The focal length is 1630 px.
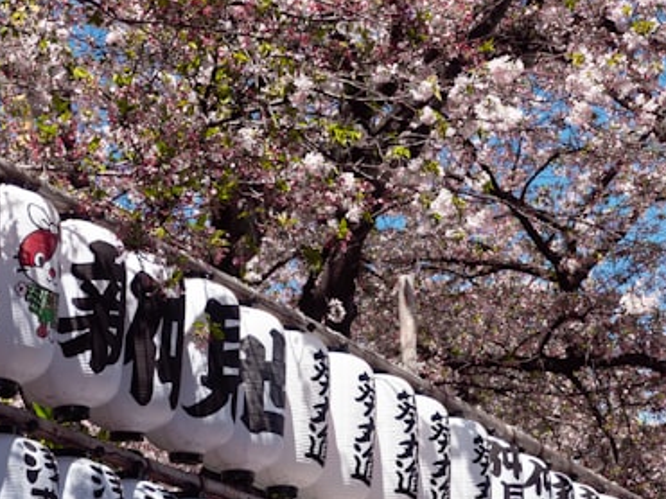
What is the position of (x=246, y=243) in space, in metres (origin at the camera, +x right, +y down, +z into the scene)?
(-0.80, -0.06, 15.10)

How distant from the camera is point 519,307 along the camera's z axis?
20.4 m

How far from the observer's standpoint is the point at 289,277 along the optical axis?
64.0 feet

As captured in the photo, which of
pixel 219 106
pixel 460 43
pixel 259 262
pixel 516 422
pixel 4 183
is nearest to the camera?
pixel 4 183

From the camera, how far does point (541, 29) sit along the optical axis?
1745 cm

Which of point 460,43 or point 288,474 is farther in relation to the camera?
point 460,43

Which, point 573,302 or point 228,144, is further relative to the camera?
point 573,302

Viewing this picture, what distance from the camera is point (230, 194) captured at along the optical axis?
1045 cm

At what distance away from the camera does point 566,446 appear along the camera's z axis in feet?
73.7

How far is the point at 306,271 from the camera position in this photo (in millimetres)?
18234

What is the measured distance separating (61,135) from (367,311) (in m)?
8.16

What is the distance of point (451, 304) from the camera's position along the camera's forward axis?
20322 mm

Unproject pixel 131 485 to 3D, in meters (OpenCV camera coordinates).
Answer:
(-1.17, 1.38, 9.44)

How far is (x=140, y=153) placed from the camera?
10220 millimetres

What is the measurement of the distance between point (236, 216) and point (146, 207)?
14.0 ft

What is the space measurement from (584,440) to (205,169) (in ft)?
44.1

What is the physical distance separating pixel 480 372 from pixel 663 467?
11.8 ft

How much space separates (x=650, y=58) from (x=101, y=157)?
8.52 metres

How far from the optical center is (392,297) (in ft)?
64.1

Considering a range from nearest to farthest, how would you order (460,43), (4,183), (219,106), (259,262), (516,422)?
(4,183) < (219,106) < (460,43) < (259,262) < (516,422)

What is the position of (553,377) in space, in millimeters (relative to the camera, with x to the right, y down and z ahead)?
(2834, 1658, 21216)

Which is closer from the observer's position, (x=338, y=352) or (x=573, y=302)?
(x=338, y=352)

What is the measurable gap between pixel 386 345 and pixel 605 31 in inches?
177
